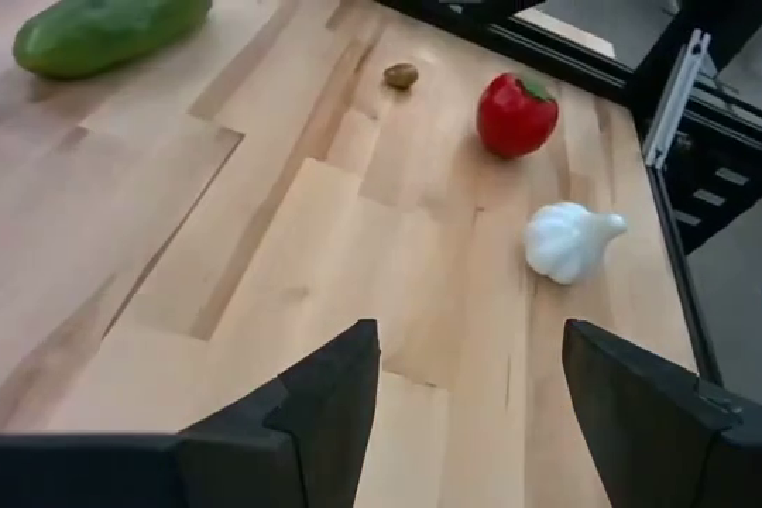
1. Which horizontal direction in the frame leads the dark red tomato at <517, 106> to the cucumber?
left
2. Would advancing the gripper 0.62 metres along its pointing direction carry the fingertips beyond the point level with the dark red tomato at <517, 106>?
yep
